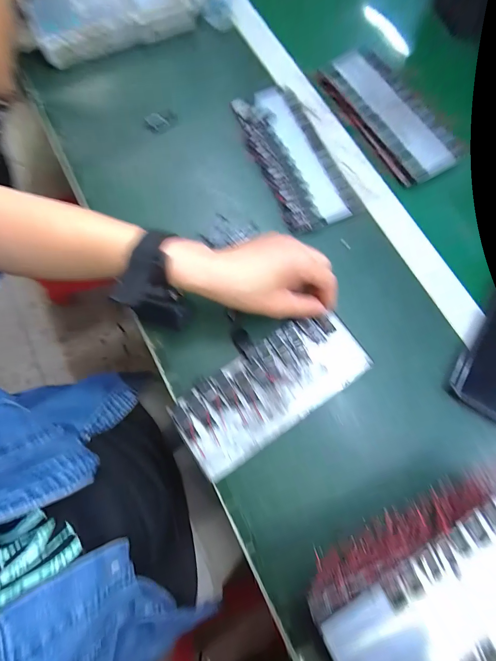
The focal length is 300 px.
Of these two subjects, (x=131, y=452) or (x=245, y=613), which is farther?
(x=245, y=613)

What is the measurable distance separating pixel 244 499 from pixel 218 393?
0.339 feet

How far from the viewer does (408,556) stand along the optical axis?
23.2cm

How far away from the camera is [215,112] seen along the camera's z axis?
15.70 inches

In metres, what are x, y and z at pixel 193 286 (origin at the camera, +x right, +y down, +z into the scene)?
(-0.047, -0.038, 0.261)

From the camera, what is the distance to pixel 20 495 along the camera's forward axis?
0.192 m

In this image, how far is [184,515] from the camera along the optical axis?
385mm

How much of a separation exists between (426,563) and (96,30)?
68.0cm

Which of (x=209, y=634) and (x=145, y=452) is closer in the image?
(x=145, y=452)

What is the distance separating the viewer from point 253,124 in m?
0.388

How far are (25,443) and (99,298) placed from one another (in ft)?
2.856

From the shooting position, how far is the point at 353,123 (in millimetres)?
388

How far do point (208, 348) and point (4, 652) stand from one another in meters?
0.241

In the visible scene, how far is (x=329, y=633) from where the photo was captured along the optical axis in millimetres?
214

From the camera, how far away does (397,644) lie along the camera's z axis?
214 mm

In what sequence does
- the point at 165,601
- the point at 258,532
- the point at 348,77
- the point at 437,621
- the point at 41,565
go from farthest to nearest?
the point at 348,77 → the point at 165,601 → the point at 258,532 → the point at 437,621 → the point at 41,565

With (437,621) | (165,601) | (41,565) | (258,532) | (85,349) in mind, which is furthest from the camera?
(85,349)

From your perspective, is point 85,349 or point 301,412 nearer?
point 301,412

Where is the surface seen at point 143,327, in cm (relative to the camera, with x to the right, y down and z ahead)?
(-11.0, -0.3, 31.8)

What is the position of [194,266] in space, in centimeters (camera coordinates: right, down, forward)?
(-4.5, -5.5, 25.9)

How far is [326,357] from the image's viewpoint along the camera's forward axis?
1.041 feet

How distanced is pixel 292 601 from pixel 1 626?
0.700 ft

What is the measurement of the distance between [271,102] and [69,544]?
1.659 feet
